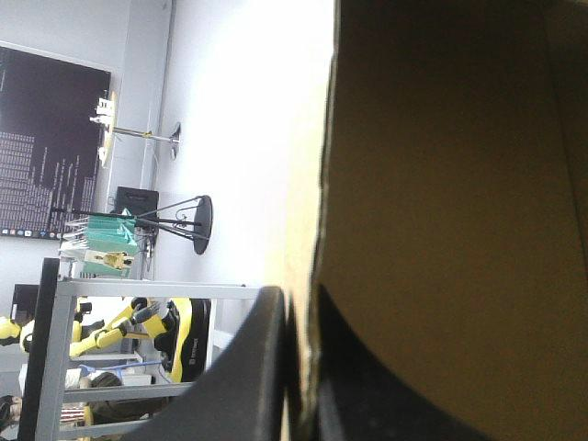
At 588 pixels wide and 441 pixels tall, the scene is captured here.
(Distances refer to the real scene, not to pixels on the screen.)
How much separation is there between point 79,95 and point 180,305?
96.22 inches

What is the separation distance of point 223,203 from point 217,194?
152mm

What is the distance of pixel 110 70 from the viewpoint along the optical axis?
437.6cm

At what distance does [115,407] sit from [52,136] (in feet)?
8.70

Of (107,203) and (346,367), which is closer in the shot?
(346,367)

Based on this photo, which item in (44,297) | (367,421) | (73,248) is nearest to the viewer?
(367,421)

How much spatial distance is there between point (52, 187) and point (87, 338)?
72.74 inches

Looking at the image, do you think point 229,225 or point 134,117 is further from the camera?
point 134,117

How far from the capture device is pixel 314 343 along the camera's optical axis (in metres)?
0.09

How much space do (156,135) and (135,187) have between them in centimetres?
57.3

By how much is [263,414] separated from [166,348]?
3.07 m

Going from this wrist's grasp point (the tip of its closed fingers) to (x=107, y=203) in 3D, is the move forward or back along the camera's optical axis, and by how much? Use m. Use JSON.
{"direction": "forward", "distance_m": 4.140}

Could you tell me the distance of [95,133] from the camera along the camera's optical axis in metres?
4.24

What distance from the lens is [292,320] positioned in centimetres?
9.8

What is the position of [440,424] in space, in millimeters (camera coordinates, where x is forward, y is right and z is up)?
(61, 20, -30)

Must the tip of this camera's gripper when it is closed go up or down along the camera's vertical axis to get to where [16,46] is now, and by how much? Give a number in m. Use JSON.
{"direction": "up", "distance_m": 1.350}

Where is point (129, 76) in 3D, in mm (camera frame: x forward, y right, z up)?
(4462, -1568, 1185)

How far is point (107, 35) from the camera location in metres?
4.37

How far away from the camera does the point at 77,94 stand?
4.19 meters

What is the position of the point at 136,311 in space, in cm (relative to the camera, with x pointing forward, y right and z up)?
(276.6, -92.8, -69.2)

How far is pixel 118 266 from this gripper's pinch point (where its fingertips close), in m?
3.10

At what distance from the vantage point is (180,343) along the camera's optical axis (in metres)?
2.67

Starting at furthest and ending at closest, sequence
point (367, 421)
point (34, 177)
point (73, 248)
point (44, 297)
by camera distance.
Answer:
1. point (34, 177)
2. point (73, 248)
3. point (44, 297)
4. point (367, 421)

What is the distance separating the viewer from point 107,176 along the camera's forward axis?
4.29m

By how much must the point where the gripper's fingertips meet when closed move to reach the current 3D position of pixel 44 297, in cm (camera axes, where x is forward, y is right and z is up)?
(118.1, -69.7, -25.1)

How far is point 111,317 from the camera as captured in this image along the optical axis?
2932 millimetres
